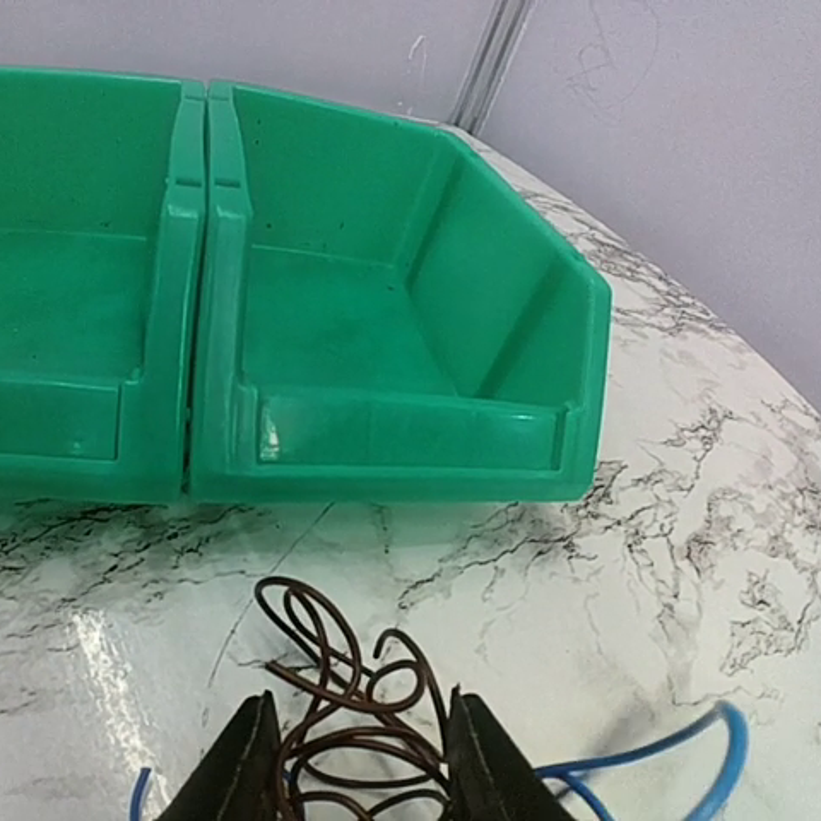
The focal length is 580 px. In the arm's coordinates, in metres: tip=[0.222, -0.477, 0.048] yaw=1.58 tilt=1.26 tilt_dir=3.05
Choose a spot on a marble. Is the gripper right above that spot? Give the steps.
Marble: pixel (2, 657)
Going straight down, the gripper lands at: (316, 763)
Gap right in the picture ≈ -0.077 m
Gap up in the picture ≈ 0.012 m
Picture right, in the arm's axes = (cos(yaw), sin(yaw)) = (cos(1.58), sin(1.58)) = (-0.009, 1.000)
Picture up, in the arm's axes = (-sin(yaw), cos(yaw)) = (-1.000, -0.009)
Move = gap right × picture right + gap up × picture up = -0.077 × (-0.009, 1.000) + 0.012 × (-1.000, -0.009) = (-0.011, -0.077) m
Target = tip + move = (0.222, -0.477) + (-0.011, -0.077) = (0.211, -0.554) m
Distance to move = √((-0.011)² + (-0.077)²) = 0.078 m
Lined up (within 0.02 m)? 0.078 ≥ 0.02, so no
